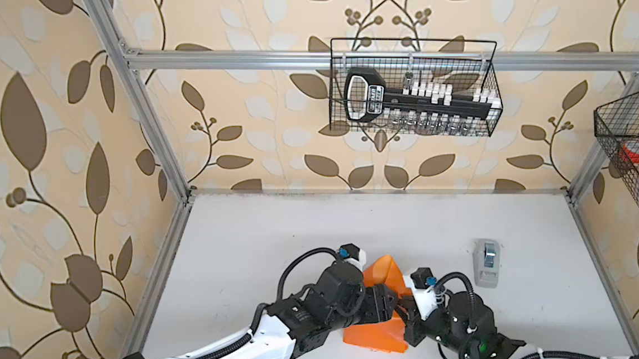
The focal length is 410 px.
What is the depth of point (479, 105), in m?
0.837
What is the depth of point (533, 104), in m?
1.035
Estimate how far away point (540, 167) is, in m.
1.192
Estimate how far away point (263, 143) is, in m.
1.130
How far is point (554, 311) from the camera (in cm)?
98.1
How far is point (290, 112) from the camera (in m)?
1.049
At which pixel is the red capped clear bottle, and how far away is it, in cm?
(636, 154), 89.8 cm
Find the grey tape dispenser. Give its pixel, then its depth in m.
(486, 252), 1.019 m
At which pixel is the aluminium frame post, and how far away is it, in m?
(183, 187), 1.241 m
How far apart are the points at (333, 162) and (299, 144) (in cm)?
11.1
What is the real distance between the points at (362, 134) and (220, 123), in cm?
37.8
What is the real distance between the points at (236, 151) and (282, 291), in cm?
57.4
